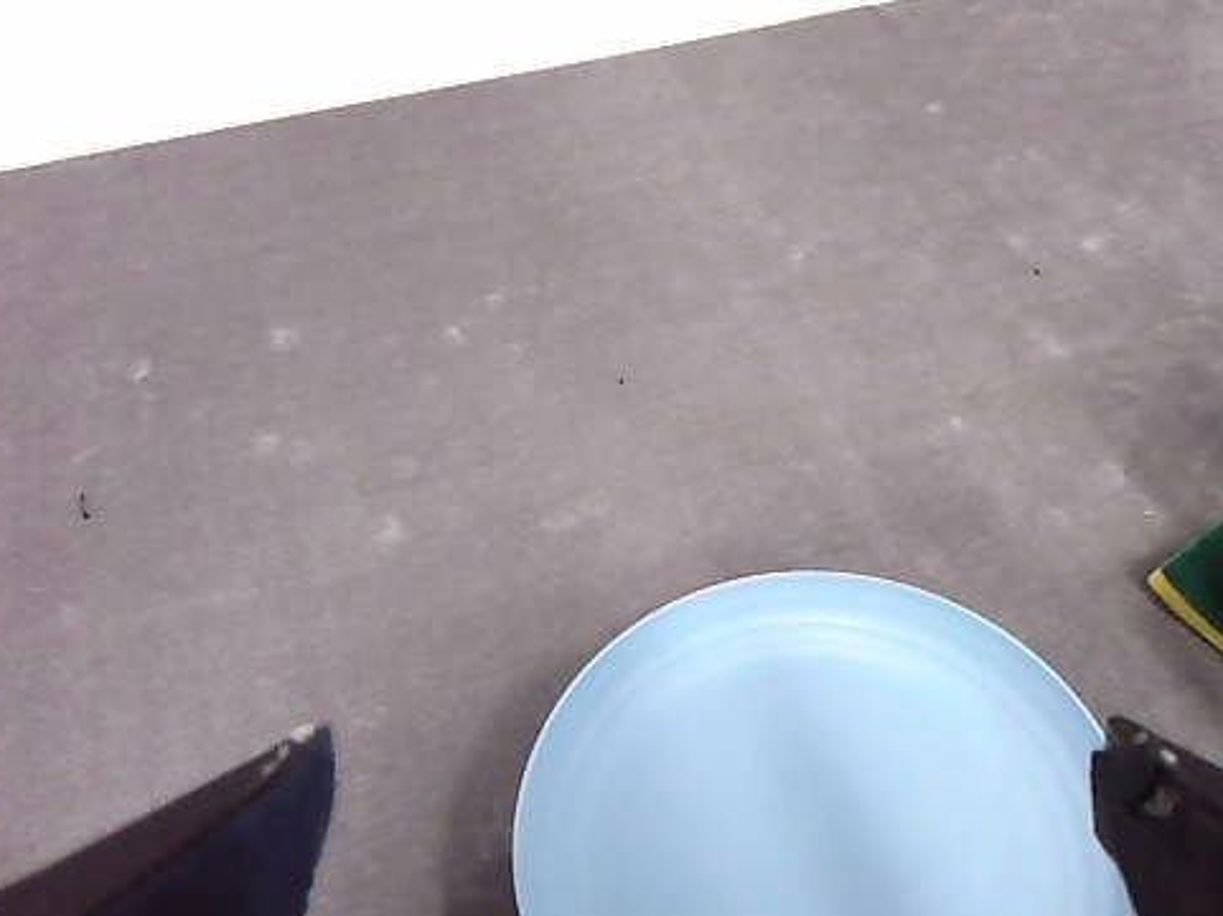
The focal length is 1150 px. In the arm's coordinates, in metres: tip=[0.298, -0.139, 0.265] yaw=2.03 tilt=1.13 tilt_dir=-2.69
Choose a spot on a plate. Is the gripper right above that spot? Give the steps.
Plate: pixel (825, 858)
Spot straight below the gripper: below the image
Error right in the image ≈ 0.038 m
Error up in the image ≈ 0.118 m
Image right, in the arm's axes = (cos(yaw), sin(yaw)) = (cos(2.03), sin(2.03)) = (-0.443, 0.896)
Image up, in the arm's axes = (-sin(yaw), cos(yaw)) = (-0.896, -0.443)
Move = error right × image right + error up × image up = 0.038 × (-0.443, 0.896) + 0.118 × (-0.896, -0.443) = (-0.123, -0.018) m
New position = tip + move = (0.298, -0.139) + (-0.123, -0.018) = (0.175, -0.157) m
Distance to move = √((-0.123)² + (-0.018)²) = 0.124 m
Lined up (within 0.02 m)? 0.124 ≥ 0.02, so no
